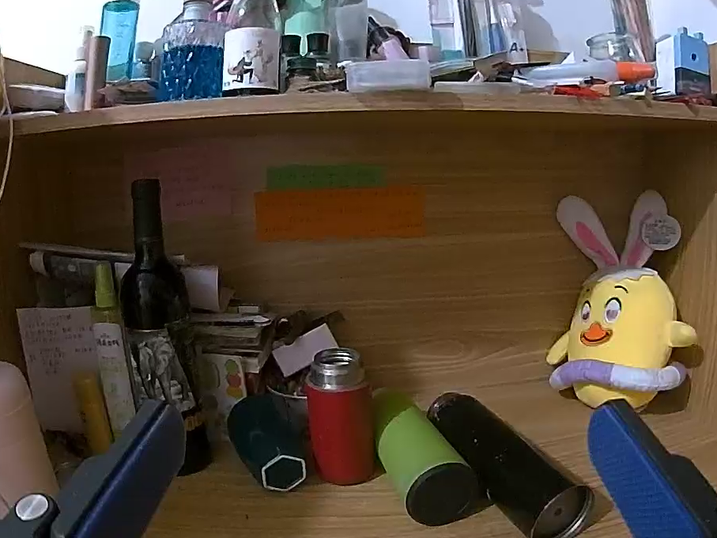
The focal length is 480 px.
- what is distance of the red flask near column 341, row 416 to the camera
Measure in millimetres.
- 427 millimetres
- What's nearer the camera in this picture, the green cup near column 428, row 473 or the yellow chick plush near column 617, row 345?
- The green cup
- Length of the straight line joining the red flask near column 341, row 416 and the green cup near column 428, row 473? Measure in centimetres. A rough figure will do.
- 10 centimetres
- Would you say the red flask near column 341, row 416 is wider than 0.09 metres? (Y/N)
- N
